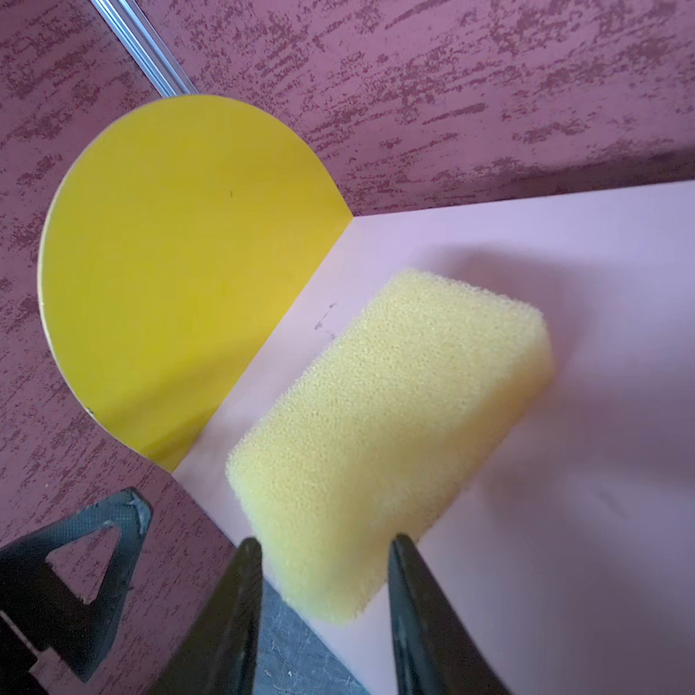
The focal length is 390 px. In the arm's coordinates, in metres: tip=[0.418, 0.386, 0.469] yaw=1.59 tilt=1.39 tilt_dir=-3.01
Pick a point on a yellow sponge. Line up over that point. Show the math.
Yellow sponge: at (389, 433)
Going straight down, the gripper lands at: (363, 596)
Gap right in the picture ≈ 0.019 m
Gap up in the picture ≈ 0.038 m
Picture right, in the arm's axes = (cos(yaw), sin(yaw)) = (cos(1.59), sin(1.59)) = (-0.019, 1.000)
Picture up, in the arm's axes = (-sin(yaw), cos(yaw)) = (-1.000, -0.019)
Move = gap right * picture right + gap up * picture up = 0.019 * (-0.019, 1.000) + 0.038 * (-1.000, -0.019) = (-0.038, 0.018) m
New position = tip + move = (0.418, 0.386) + (-0.038, 0.018) = (0.380, 0.404) m
Distance to move = sqrt((-0.038)^2 + 0.018^2) = 0.042 m
Lined up before moving (within 0.02 m)? 0.042 >= 0.02, so no
